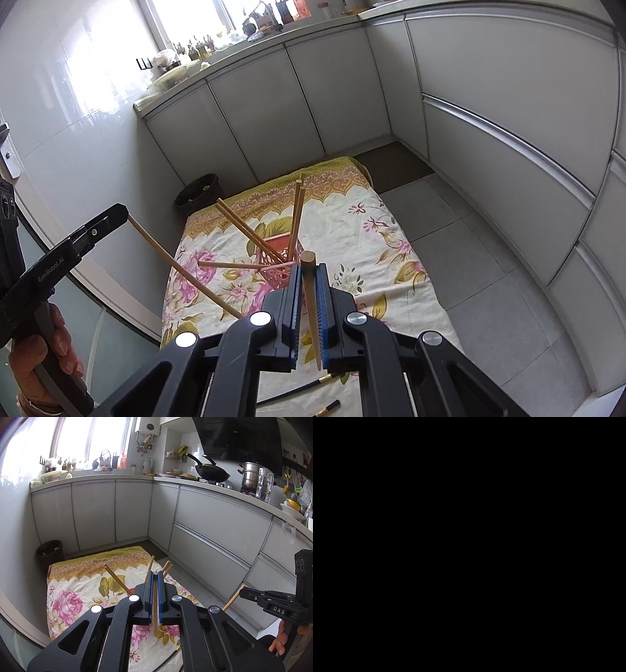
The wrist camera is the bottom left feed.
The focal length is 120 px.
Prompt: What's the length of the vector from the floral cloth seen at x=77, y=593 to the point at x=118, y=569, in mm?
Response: ~244 mm

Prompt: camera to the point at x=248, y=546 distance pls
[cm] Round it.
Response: ~56 cm

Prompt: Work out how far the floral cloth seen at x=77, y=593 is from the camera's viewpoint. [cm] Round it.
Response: ~41 cm

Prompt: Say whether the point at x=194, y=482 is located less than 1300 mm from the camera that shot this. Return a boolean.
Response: True

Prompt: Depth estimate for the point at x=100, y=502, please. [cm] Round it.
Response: ~94 cm

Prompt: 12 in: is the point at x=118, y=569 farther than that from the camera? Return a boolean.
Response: True

